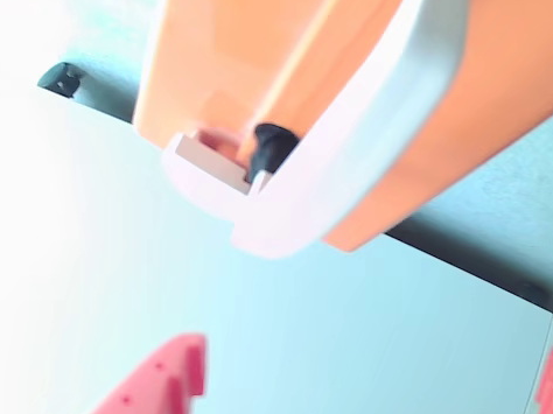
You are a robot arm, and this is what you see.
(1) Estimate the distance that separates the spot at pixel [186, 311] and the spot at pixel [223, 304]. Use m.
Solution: Looks like 0.027 meters.
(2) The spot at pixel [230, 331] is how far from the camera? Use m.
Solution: The camera is 0.441 meters from the spot at pixel [230, 331].
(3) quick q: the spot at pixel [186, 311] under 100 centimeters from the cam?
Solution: yes
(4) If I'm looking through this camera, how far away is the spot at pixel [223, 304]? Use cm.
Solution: It's roughly 44.5 centimeters from the lens.
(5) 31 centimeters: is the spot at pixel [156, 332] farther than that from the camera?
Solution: yes
